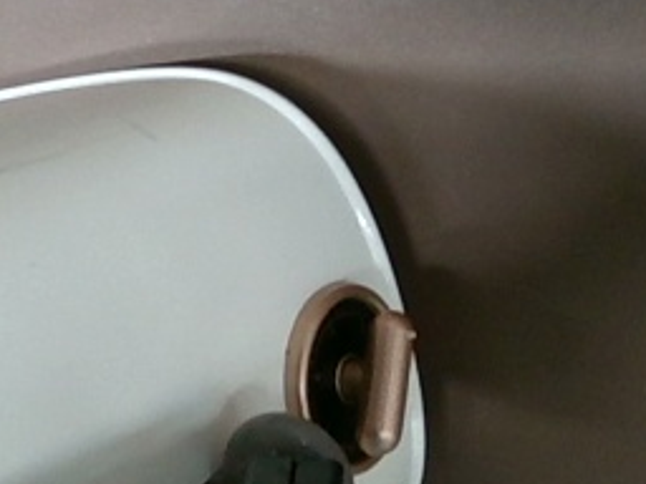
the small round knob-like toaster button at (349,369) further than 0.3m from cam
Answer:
No.
